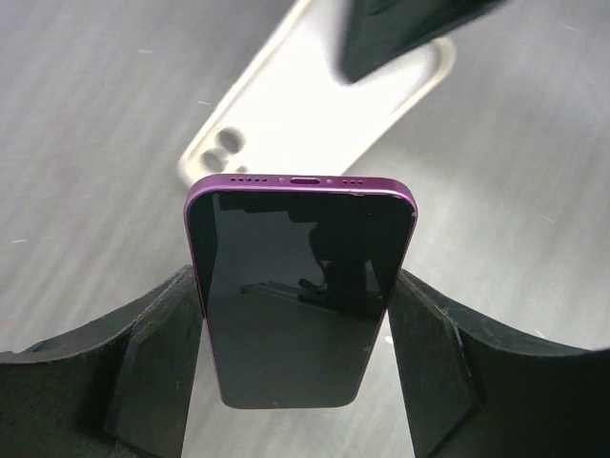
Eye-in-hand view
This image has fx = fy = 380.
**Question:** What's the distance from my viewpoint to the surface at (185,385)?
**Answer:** 11.9 cm.

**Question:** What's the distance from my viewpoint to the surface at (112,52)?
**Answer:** 26.2 cm.

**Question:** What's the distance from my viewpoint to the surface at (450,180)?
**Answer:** 25.2 cm.

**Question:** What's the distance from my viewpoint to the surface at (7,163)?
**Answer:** 25.1 cm.

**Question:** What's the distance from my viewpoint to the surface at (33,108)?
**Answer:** 25.7 cm.

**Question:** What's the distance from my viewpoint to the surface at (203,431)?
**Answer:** 23.1 cm.

